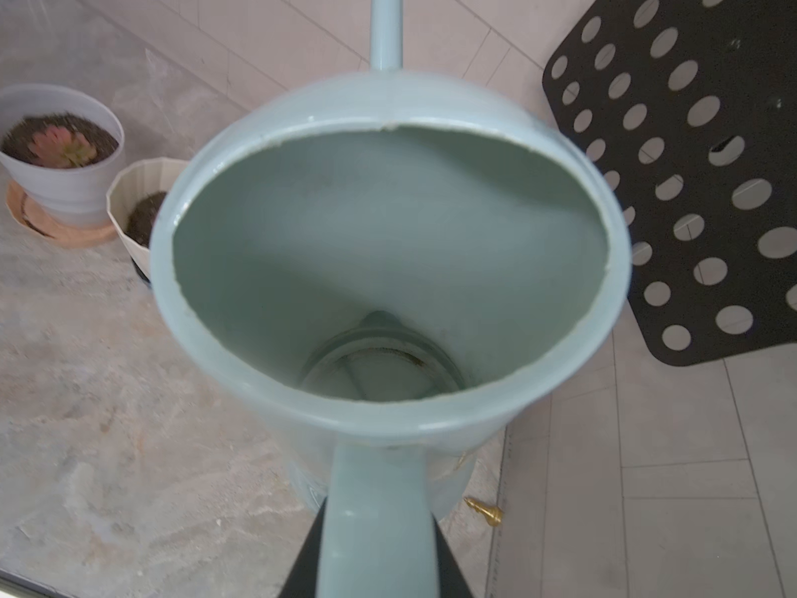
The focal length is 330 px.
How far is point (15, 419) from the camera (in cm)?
37.2
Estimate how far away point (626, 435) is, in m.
0.48
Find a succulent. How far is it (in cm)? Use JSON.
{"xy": [62, 148], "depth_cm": 41.9}
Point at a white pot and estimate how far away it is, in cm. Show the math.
Location: (68, 192)
Endpoints: (21, 185), (102, 103)
Apparent span = √((102 - 21)² + (185 - 103)²) = 115 px
Physical span ≈ 13.7 cm
Depth = focal length · physical span / apparent span = 330 · 13.7 / 115 = 39.3 cm
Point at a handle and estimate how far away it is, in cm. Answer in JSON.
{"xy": [377, 546], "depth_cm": 5.3}
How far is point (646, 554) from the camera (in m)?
0.39
